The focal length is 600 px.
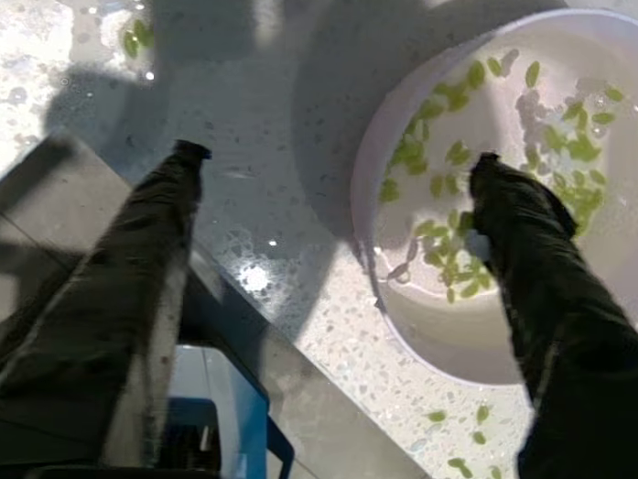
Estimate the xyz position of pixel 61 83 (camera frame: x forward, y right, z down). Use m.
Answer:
(0.179, -0.080, -0.048)

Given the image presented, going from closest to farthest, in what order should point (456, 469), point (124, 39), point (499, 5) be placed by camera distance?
point (124, 39) < point (499, 5) < point (456, 469)

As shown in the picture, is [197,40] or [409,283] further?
[409,283]

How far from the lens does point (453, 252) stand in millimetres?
237

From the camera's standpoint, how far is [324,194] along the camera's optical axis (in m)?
0.225

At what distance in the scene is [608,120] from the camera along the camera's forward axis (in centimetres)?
22.7

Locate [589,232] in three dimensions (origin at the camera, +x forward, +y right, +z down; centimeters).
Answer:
(24.0, 10.4, -0.3)

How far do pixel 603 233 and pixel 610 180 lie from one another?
0.020 m

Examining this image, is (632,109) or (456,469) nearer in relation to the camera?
(632,109)

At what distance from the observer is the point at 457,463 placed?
302mm

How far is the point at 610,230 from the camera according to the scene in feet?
0.772

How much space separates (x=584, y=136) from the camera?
0.757 ft

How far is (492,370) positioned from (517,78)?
10.6cm

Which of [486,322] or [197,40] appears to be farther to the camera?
[486,322]

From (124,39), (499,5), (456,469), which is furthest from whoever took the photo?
(456,469)

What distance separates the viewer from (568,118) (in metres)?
0.228

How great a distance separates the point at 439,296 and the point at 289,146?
3.37 inches

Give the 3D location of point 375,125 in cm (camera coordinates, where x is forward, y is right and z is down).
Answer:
(20.8, 1.9, -3.9)

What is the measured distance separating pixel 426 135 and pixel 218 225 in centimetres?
8.1

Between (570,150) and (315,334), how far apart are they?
12.2 cm

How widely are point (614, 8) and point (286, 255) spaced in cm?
16.3

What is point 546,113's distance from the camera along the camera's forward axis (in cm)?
22.6

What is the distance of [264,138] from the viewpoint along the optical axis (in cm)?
20.9
